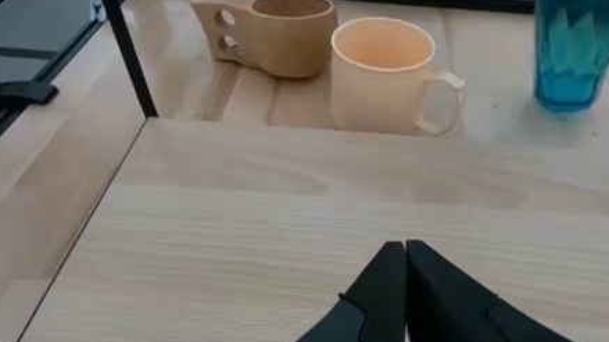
Q1. Note to self: check how much farther pixel (13, 111) is from the camera than pixel (164, 195).
A1. ~5.6 inches

Q2. Estimate depth: the teal tumbler @ (576, 14).
A2. ~13.7 inches

Q3. What is the true 3D distance from pixel (475, 54) to the teal tumbler @ (576, 14)?
A3. ~6.9 inches

Q4. Tell me if pixel (475, 54) is beyond 11 inches from the camera. (Y/N)
A4. Y

